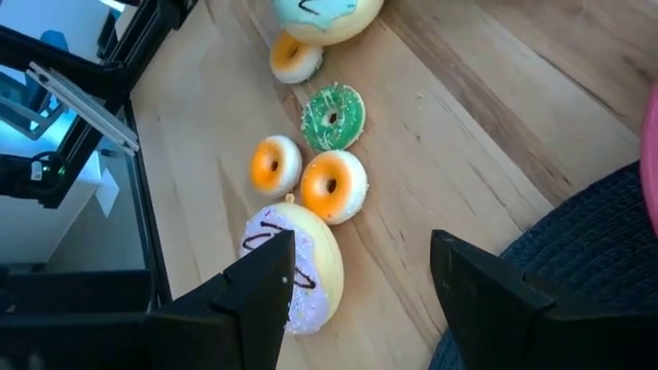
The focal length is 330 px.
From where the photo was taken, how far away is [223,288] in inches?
2.64

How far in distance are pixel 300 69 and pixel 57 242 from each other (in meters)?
3.701

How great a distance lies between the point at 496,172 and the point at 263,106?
20.6cm

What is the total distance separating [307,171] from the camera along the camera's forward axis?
0.229 m

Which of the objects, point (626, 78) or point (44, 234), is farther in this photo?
point (44, 234)

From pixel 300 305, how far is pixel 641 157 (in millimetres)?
176

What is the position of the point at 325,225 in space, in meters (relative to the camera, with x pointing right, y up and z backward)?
(-0.005, -0.024, -0.207)

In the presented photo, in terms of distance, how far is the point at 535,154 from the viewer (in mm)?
168

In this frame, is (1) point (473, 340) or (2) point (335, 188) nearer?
(1) point (473, 340)

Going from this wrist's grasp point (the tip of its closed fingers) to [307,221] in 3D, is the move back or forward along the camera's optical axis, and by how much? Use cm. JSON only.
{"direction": "forward", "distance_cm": 9.4}

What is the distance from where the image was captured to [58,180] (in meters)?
0.559

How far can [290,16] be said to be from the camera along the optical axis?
22.7 cm

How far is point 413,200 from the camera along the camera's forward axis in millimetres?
201

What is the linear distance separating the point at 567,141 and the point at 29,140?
2999 millimetres

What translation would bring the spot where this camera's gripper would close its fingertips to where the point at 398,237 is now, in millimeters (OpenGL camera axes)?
(29, -13, -94)

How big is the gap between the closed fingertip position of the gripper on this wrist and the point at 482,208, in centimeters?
9.8

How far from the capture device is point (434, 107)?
0.670ft

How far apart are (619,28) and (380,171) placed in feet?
0.451

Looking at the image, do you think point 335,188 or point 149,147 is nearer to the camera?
point 335,188

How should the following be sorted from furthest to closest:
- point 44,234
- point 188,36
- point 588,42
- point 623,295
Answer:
point 44,234 → point 188,36 → point 588,42 → point 623,295

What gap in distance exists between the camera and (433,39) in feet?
0.696

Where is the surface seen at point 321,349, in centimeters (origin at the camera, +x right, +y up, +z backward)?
(-0.9, -10.9, -22.1)

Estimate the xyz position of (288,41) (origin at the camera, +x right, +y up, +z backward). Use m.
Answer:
(-0.037, 0.116, -0.267)

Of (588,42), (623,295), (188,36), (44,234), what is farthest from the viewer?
(44,234)

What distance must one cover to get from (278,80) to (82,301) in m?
1.625

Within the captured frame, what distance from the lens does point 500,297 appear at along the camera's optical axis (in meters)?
0.067

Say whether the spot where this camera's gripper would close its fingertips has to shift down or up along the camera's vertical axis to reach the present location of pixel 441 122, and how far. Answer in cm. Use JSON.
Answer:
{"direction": "up", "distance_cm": 5.7}
